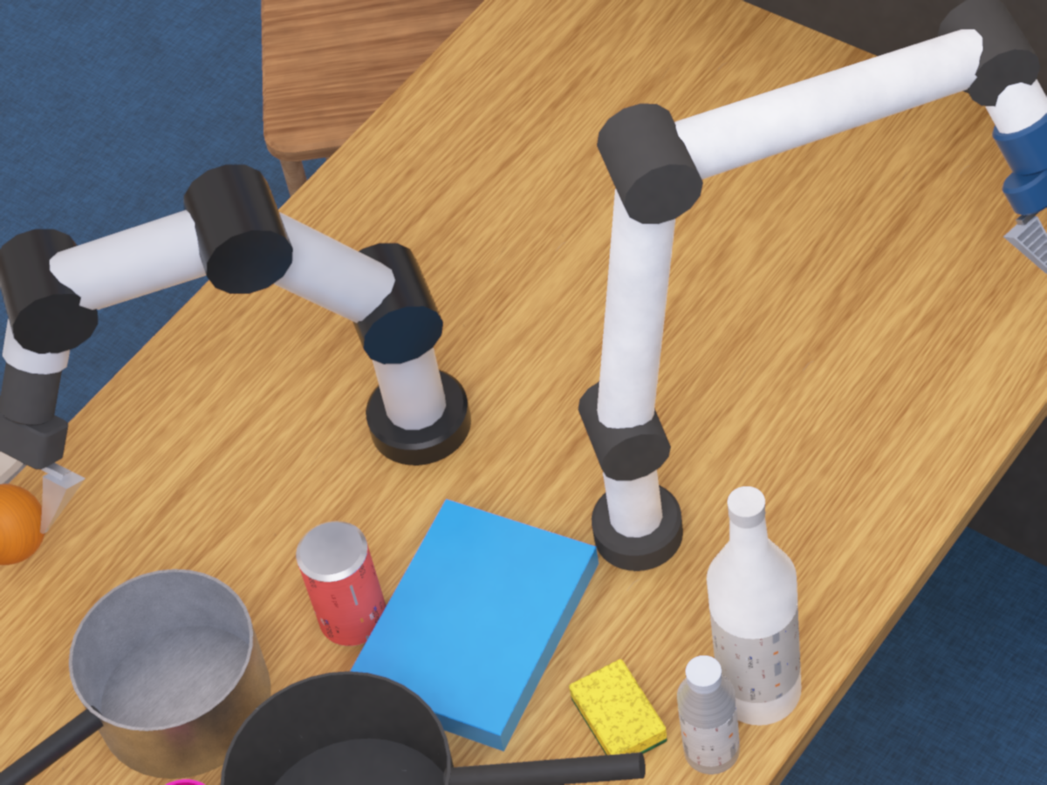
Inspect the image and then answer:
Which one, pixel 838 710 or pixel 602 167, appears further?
pixel 838 710

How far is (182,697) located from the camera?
220.3 cm

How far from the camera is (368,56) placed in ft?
10.572

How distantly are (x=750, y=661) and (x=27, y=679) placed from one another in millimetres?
703

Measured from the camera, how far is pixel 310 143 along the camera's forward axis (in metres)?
3.134

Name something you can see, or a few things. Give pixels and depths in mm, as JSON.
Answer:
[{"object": "bottle", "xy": [708, 717], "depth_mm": 2017}, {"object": "box", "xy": [479, 618], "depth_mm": 2186}]

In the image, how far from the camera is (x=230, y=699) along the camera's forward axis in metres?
2.101

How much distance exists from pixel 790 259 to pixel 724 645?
55.7 centimetres

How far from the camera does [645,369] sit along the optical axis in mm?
2023

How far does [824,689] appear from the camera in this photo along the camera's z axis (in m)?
2.134

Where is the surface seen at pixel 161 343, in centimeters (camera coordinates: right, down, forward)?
(-38.1, -5.2, 247.5)

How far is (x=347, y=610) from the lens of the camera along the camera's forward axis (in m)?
2.167

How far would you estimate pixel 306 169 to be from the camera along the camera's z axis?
374.3cm

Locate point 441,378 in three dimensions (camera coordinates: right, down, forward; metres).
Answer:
(-0.083, -0.014, 2.358)

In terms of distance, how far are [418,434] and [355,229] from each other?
32.1 centimetres

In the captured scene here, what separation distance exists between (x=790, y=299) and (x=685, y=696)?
54.8 cm

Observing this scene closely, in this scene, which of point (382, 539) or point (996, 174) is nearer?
point (382, 539)

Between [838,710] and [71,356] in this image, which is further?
[71,356]
